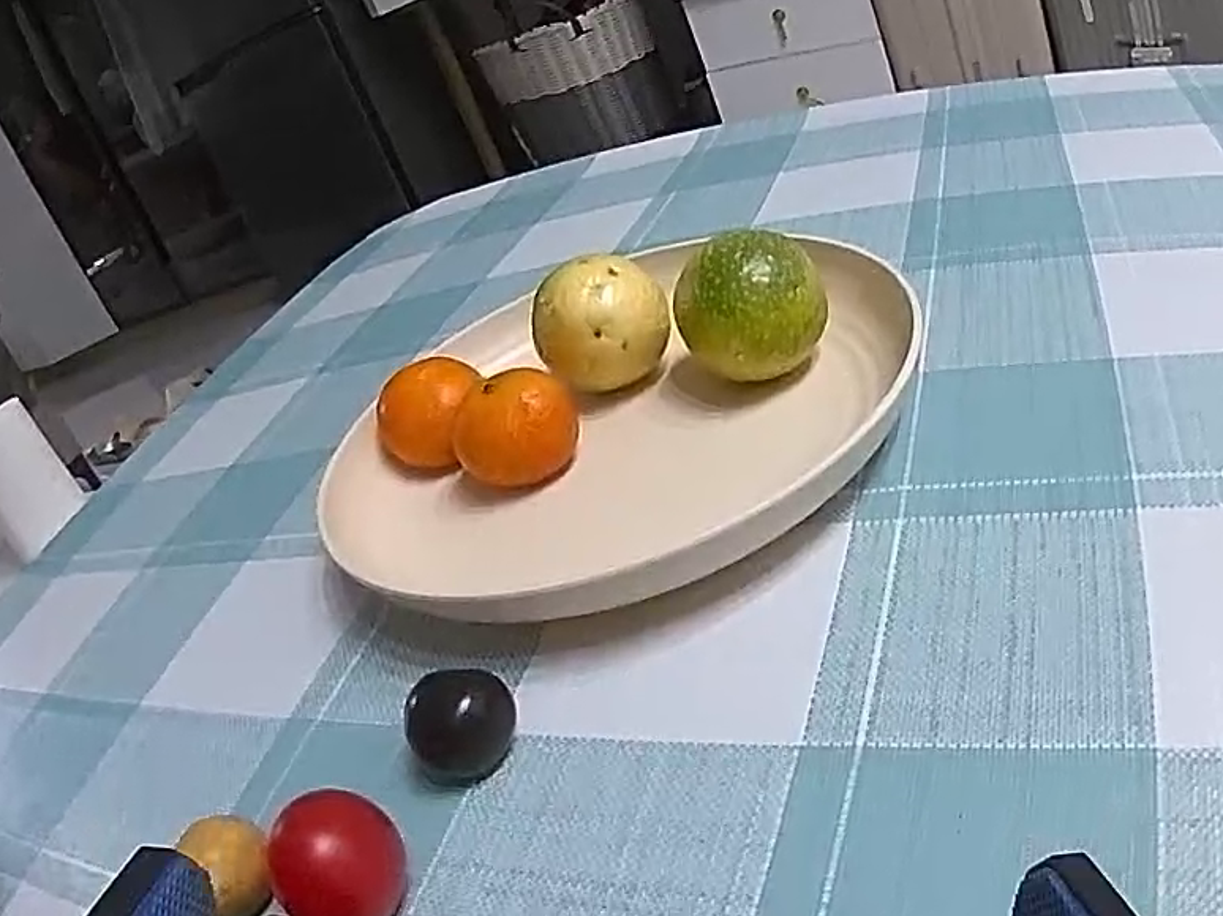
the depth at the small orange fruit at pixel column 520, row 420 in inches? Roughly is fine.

About 11 inches

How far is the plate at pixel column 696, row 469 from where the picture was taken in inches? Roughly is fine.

About 11 inches

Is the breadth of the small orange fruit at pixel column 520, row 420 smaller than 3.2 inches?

Yes

